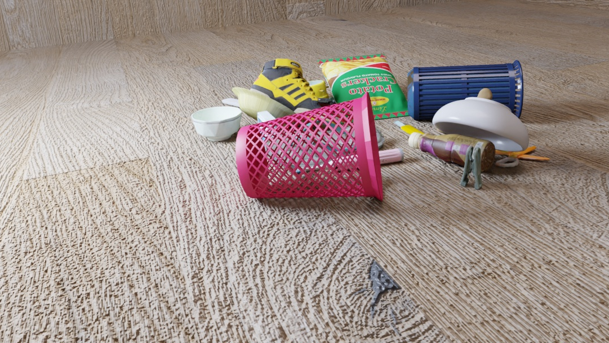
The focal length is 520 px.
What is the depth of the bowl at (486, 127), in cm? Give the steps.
Edge pixels: (434, 114), (528, 142)
True size parallel to the image plane: about 18.5 cm
Size in the image = sqrt((528 - 434)^2 + (142 - 114)^2) = 98 px
Depth = focal length * true size / size in the image = 520 * 18.5 / 98 = 98.2 cm
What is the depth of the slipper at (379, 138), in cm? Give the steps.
Edge pixels: (263, 112), (397, 156)
True size parallel to the image plane: about 28.5 cm
Size in the image = sqrt((397 - 263)^2 + (156 - 112)^2) = 141 px
Depth = focal length * true size / size in the image = 520 * 28.5 / 141 = 105.1 cm
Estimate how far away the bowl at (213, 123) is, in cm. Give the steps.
Edge pixels: (191, 119), (241, 119)
True size parallel to the image plane: about 11.7 cm
Size in the image = 241 - 191 = 50 px
Depth = focal length * true size / size in the image = 520 * 11.7 / 50 = 121.7 cm
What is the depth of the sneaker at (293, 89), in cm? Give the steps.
Edge pixels: (264, 64), (335, 103)
True size parallel to the image plane: about 19.1 cm
Size in the image = sqrt((335 - 264)^2 + (103 - 64)^2) = 81 px
Depth = focal length * true size / size in the image = 520 * 19.1 / 81 = 122.6 cm
